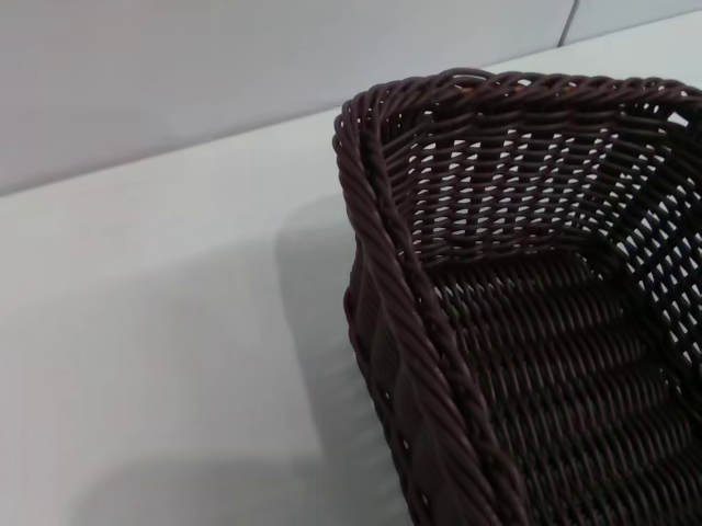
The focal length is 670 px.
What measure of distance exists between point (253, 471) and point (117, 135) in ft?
0.730

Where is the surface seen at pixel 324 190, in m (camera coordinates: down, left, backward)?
(-0.050, 0.013, -0.436)

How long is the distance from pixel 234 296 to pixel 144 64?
5.57 inches

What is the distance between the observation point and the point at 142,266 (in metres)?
0.400

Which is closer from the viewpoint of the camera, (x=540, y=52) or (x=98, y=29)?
(x=98, y=29)

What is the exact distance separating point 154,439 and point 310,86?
0.804 feet

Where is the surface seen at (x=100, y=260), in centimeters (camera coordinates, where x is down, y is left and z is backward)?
(-0.3, 14.5, -40.1)

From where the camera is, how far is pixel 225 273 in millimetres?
399

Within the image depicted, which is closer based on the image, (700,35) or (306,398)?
(306,398)

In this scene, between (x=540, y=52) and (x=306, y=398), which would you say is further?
(x=540, y=52)

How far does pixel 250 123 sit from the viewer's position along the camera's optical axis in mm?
454

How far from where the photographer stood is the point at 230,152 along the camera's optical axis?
451 millimetres

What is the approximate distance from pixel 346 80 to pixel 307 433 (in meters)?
0.240

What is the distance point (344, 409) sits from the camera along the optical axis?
35.4 cm

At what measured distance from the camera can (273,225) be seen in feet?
1.375

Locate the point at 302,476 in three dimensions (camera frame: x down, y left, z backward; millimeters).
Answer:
(105, 21, -333)

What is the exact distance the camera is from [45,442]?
0.341 meters

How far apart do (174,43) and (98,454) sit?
0.225 meters

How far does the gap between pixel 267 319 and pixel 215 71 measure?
154 millimetres

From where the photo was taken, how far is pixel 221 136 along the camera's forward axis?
45.4cm

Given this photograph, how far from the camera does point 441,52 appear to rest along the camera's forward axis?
46.9cm
